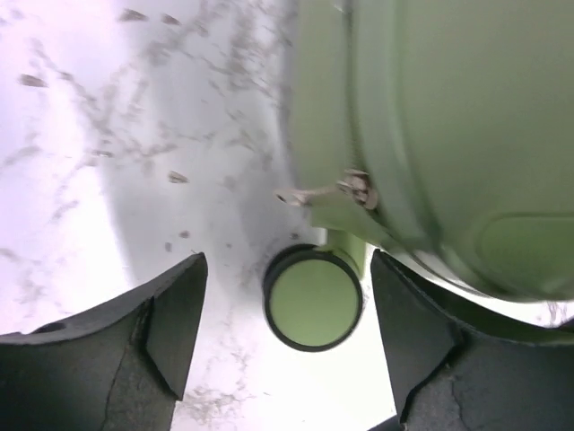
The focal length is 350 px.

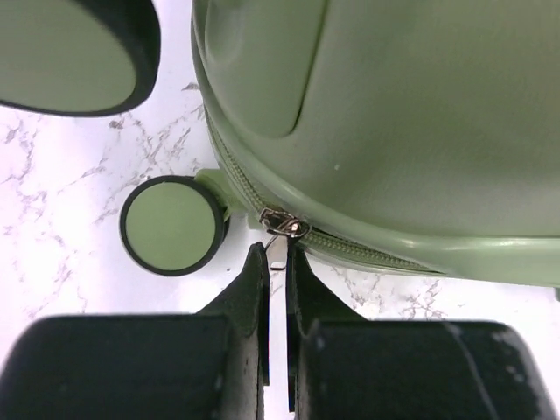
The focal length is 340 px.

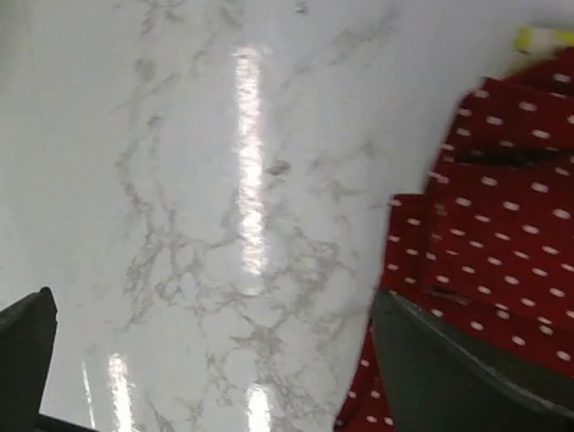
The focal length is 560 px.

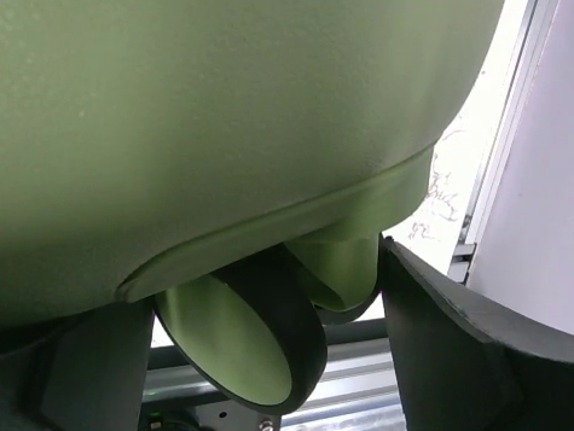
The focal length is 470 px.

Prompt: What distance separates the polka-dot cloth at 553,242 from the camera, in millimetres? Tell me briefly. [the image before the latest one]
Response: Approximately 233 millimeters.

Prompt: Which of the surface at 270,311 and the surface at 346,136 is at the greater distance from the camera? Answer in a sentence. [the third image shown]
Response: The surface at 270,311 is more distant.

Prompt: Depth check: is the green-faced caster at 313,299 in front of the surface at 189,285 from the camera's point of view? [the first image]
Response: no

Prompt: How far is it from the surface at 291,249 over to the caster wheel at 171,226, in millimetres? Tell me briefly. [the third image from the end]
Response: roughly 88 millimeters

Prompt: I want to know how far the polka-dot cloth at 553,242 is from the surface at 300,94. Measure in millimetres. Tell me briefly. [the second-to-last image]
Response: Roughly 139 millimeters in a straight line.

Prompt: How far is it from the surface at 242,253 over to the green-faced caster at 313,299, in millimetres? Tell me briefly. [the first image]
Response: 63 millimeters

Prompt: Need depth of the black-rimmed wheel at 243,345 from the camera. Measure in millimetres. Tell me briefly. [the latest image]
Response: 123 millimeters or so.

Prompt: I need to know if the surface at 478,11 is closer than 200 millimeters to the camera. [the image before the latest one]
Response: no

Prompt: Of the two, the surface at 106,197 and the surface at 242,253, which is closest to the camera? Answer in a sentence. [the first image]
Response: I'd say the surface at 106,197.

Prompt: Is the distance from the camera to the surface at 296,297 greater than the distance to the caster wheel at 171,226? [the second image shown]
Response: no

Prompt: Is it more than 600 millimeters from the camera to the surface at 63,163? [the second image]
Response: no

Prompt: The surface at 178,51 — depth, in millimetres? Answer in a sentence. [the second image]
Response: The depth is 266 millimeters.

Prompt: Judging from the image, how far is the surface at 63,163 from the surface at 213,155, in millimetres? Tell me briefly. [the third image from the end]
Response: ~105 millimeters

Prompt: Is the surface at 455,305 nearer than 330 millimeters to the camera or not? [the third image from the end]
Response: yes

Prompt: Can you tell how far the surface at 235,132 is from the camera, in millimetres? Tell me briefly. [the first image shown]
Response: Looks like 217 millimeters.

